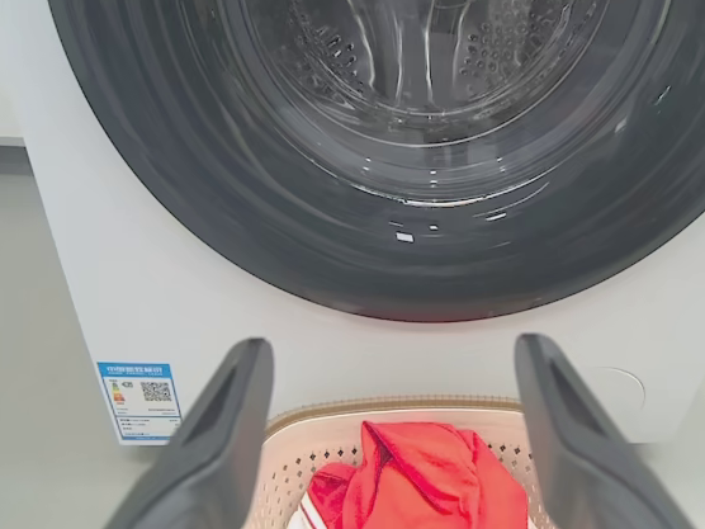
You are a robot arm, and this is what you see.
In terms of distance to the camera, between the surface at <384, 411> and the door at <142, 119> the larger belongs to the surface at <384, 411>.
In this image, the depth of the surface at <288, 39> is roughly 16.4 inches.
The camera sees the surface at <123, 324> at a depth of 20.1 inches.
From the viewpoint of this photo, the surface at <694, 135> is 14.9 inches away.
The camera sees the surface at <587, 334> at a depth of 20.2 inches.
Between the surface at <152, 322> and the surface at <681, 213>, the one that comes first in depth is the surface at <681, 213>.
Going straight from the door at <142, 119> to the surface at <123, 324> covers 7.7 inches.
